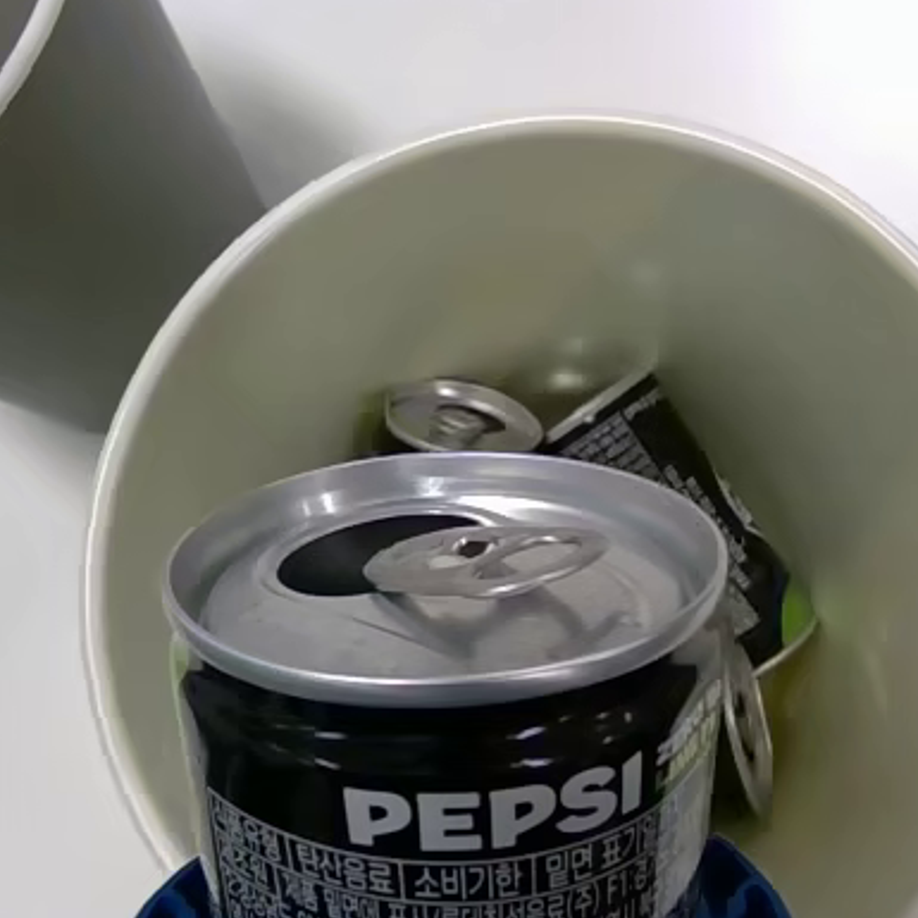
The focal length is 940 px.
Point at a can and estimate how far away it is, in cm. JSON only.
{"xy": [430, 413], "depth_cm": 30.6}
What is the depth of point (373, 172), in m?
0.22
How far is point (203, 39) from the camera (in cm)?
50.9
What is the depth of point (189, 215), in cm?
35.5
